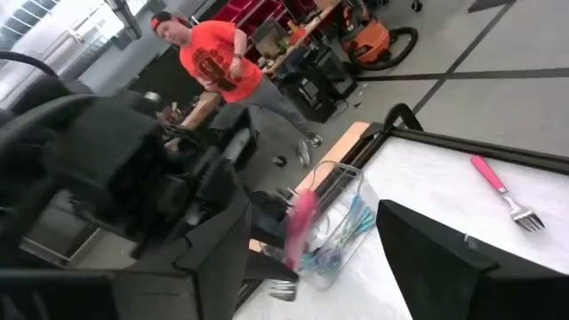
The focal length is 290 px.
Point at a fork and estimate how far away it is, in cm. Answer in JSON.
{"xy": [524, 217], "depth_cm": 41.3}
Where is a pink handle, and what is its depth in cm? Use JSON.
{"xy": [476, 160], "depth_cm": 52.3}
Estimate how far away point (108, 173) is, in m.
0.132
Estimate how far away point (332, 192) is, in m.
0.741
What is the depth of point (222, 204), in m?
0.195
